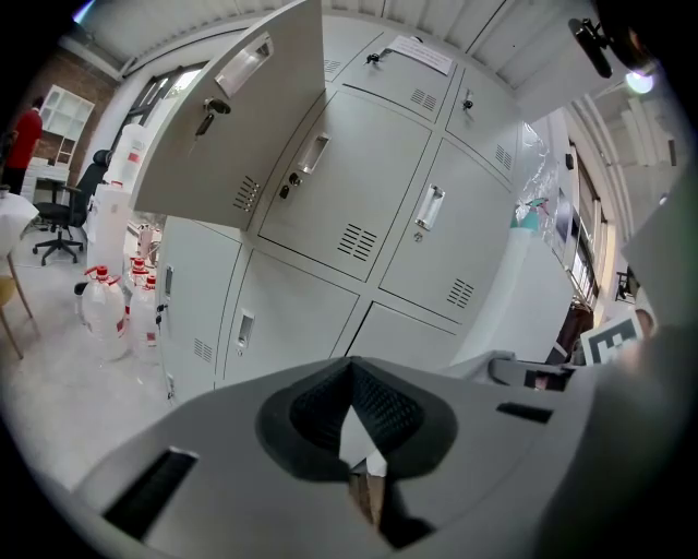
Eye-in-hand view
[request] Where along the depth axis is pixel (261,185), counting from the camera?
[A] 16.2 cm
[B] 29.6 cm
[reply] B
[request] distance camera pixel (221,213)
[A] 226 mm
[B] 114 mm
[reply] A
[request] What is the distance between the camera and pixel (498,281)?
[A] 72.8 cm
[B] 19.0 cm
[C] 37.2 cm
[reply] C
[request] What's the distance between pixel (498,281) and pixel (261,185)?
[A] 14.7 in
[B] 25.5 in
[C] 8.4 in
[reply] B
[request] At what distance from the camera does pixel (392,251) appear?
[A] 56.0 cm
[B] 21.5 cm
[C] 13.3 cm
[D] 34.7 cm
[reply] D
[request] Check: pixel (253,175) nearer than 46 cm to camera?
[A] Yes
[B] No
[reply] A
